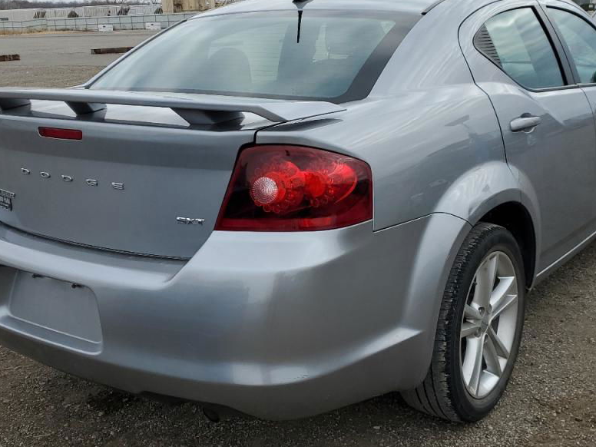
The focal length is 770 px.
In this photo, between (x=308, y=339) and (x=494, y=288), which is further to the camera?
(x=494, y=288)

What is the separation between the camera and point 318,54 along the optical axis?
2.85 m

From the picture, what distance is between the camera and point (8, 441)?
2888mm

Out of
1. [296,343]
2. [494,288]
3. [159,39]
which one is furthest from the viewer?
[159,39]

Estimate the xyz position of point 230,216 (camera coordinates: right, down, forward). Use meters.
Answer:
(-0.19, -0.02, 2.13)

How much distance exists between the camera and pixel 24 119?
255cm

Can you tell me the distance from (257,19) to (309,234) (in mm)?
1468

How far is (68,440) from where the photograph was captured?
2.87m

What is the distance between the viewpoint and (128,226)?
2.31m

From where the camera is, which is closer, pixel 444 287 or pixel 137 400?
pixel 444 287

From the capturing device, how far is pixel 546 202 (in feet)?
10.2

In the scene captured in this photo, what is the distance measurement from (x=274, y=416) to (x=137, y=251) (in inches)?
24.6

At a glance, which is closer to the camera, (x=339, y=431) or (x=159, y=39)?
(x=339, y=431)

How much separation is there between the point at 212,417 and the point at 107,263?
57 centimetres

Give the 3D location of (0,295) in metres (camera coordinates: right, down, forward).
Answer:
(-0.97, 0.23, 2.60)

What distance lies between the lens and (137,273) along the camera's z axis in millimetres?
2230

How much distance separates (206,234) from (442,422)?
124 cm

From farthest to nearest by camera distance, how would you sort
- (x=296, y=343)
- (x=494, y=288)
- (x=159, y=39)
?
(x=159, y=39) → (x=494, y=288) → (x=296, y=343)

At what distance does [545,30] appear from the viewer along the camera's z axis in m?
3.56

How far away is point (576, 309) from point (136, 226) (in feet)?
7.98

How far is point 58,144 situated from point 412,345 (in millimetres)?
1257

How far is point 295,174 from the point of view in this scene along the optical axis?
2.09 meters

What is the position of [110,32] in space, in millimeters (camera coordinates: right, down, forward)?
(-13568, -13897, 56747)
